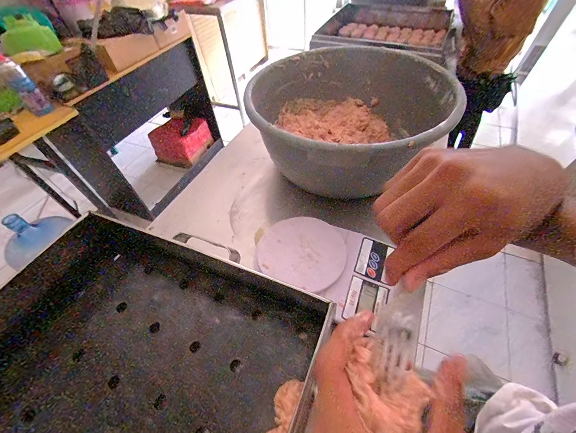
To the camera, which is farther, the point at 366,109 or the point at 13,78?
the point at 13,78

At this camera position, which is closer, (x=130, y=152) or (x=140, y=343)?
(x=140, y=343)

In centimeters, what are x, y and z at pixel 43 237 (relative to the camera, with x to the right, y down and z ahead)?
(-100.7, 8.4, 106.0)

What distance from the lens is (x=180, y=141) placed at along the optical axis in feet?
5.66

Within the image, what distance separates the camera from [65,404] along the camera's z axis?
0.31 metres

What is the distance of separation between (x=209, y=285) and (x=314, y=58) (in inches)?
20.68

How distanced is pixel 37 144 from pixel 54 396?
3.571ft

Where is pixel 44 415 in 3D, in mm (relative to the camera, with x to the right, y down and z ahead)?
(-287, 234, 305)

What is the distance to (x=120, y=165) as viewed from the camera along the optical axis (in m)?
1.91

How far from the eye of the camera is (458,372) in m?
0.44

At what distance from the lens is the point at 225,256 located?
0.34 metres

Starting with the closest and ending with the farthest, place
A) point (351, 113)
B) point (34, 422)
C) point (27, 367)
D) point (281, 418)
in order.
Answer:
1. point (281, 418)
2. point (34, 422)
3. point (27, 367)
4. point (351, 113)

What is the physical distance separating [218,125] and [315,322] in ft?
5.85

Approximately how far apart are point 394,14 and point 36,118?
57.09 inches

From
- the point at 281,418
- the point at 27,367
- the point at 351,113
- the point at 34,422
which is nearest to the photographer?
the point at 281,418

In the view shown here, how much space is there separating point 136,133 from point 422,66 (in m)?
2.00

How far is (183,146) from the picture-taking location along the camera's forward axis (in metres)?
1.73

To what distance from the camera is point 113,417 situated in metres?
0.30

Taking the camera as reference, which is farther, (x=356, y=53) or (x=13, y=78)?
(x=13, y=78)

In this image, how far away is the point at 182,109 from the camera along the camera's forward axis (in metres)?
1.65

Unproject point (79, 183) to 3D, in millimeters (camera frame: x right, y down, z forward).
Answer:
(-936, -148, 1157)

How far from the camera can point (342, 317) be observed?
1.148 feet

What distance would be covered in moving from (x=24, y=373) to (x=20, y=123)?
3.291ft
